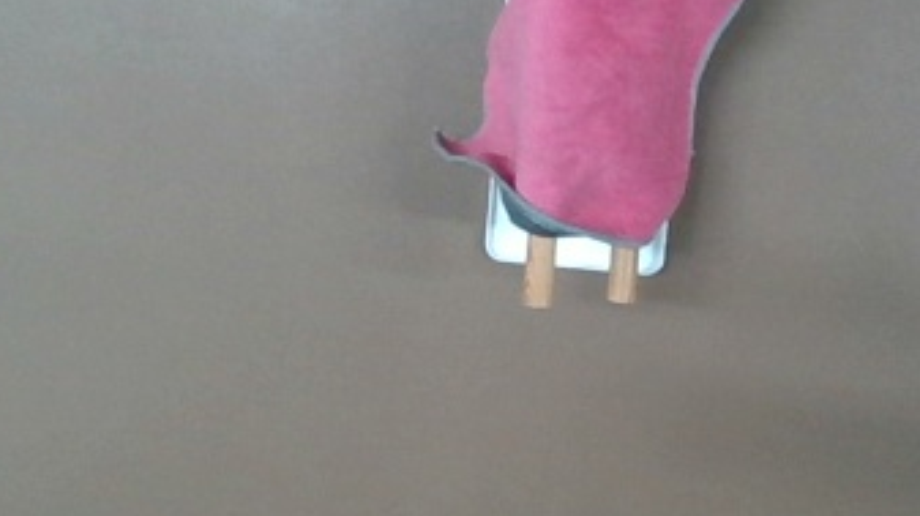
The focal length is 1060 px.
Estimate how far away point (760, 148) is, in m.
0.62
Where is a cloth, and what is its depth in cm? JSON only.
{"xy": [607, 28], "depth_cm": 49.7}
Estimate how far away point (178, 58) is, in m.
0.64
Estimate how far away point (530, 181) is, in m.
0.50
